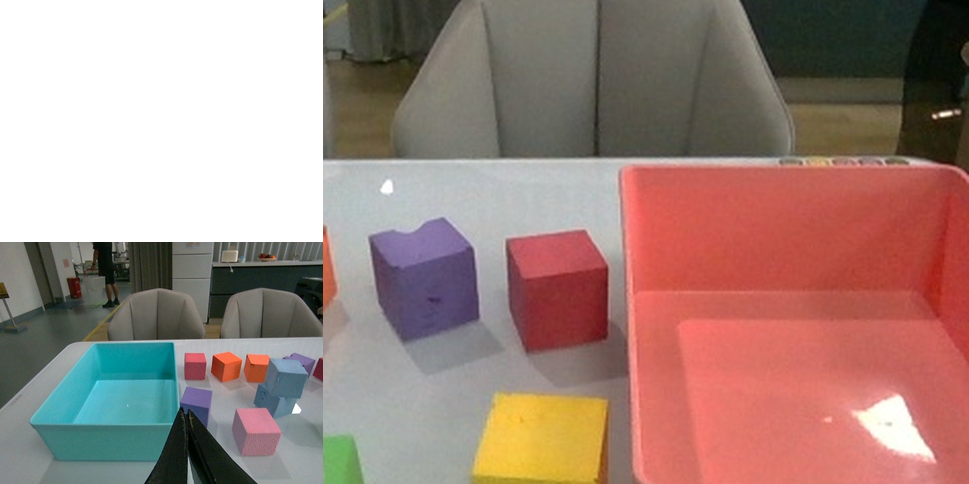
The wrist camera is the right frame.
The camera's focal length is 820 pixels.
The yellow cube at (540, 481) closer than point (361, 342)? yes
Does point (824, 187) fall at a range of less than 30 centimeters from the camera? no
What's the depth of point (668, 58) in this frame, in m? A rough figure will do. I'd estimate 1.05 meters.
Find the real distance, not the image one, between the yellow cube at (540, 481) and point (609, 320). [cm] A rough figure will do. Somewhere around 24 centimeters.
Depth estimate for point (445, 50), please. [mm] 996 millimeters, roughly.
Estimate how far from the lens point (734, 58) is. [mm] Depth: 1017 millimeters.
